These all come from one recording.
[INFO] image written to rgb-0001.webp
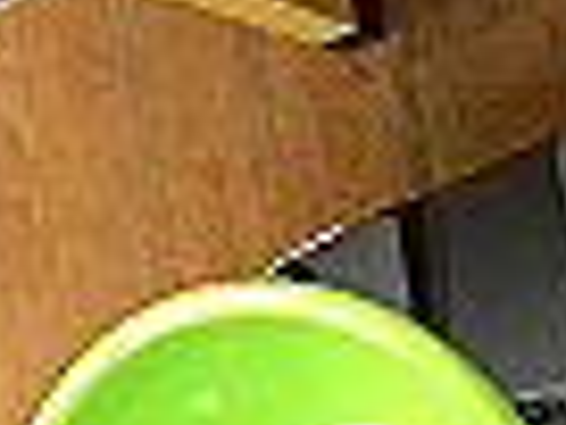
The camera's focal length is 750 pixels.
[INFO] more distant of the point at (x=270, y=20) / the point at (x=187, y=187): the point at (x=187, y=187)
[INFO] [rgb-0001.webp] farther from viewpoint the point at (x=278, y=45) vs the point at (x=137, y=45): the point at (x=137, y=45)
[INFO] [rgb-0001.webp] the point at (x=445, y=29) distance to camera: 104 centimetres
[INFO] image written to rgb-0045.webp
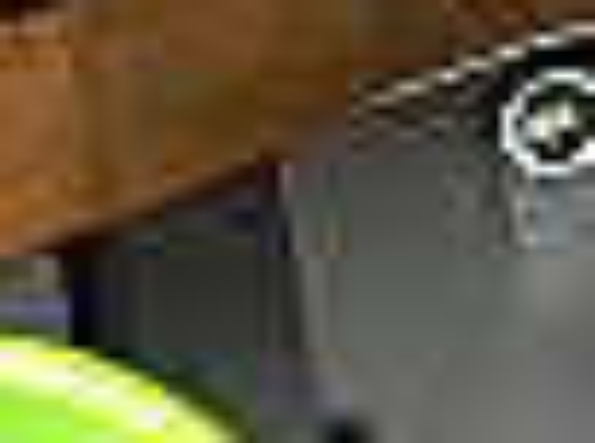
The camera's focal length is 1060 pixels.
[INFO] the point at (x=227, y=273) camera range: 72 centimetres
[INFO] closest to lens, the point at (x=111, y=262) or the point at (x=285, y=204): the point at (x=285, y=204)
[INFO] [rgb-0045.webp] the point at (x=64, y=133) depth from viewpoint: 111 centimetres
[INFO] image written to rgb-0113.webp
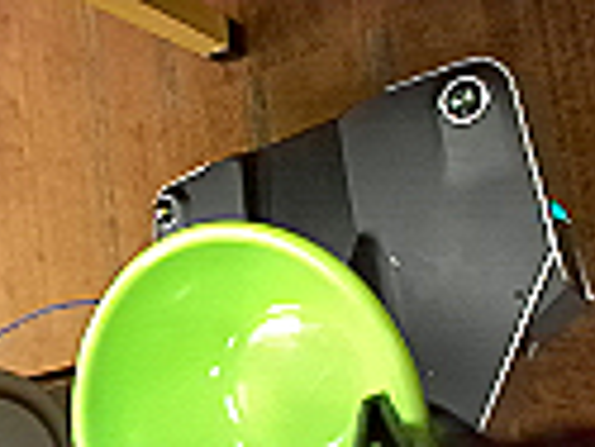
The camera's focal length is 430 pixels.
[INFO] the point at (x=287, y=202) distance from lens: 68 centimetres
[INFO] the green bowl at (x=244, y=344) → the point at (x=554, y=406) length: 74 centimetres
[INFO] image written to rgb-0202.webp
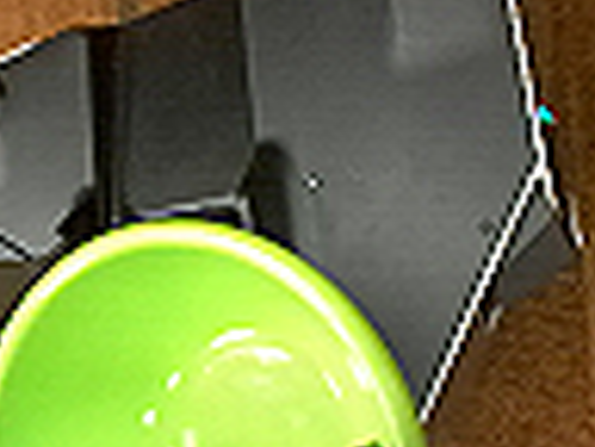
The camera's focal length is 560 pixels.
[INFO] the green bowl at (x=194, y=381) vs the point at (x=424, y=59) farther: the point at (x=424, y=59)
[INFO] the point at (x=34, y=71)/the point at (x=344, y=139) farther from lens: the point at (x=34, y=71)
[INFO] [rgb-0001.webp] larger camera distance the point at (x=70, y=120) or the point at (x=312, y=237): the point at (x=70, y=120)
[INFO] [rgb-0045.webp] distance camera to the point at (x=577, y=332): 56 centimetres
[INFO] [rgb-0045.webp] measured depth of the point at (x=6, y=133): 115 centimetres
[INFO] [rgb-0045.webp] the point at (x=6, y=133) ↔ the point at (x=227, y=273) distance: 53 centimetres
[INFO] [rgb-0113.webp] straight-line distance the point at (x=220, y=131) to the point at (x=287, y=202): 50 centimetres
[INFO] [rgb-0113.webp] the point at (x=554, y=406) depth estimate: 69 centimetres
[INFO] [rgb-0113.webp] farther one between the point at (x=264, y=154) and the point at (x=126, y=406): the point at (x=264, y=154)
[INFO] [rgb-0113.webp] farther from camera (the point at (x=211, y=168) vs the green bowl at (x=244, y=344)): the point at (x=211, y=168)
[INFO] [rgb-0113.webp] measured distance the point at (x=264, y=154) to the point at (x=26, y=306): 146 centimetres
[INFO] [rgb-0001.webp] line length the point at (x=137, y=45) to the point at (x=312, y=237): 64 centimetres
